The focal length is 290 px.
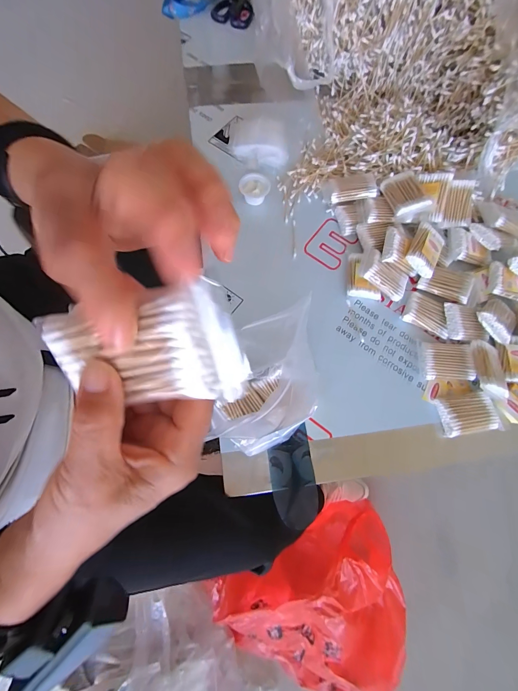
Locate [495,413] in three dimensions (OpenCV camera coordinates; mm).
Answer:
(338, 97, 418)

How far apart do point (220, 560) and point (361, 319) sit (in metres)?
0.395

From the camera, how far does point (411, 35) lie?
0.517 meters

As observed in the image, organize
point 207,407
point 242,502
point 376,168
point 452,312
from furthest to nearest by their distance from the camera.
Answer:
point 376,168, point 452,312, point 242,502, point 207,407

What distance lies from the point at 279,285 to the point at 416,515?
2.600 ft

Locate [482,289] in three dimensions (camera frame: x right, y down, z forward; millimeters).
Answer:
(362, -91, 473)

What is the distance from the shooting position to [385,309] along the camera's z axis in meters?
0.481

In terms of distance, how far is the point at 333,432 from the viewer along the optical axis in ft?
1.387

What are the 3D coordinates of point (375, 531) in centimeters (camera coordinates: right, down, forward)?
(26.1, 41.4, 65.2)

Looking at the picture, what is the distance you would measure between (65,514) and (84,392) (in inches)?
2.31

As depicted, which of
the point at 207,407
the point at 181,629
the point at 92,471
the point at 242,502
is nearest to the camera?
the point at 92,471

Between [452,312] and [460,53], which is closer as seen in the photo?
[452,312]

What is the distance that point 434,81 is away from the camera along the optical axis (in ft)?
1.786

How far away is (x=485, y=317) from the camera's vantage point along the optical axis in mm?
433

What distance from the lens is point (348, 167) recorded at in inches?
20.49

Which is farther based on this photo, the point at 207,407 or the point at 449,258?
the point at 449,258

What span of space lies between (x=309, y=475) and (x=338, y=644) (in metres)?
0.426

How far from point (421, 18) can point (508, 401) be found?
0.648m

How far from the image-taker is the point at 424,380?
17.60 inches

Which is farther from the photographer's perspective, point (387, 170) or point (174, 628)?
point (174, 628)

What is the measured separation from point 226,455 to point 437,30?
0.793 metres

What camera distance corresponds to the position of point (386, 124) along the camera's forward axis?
0.508 m

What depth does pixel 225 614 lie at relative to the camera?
23.25 inches
